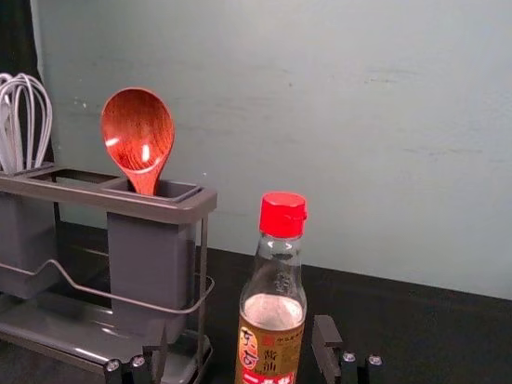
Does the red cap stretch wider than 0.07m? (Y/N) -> N.
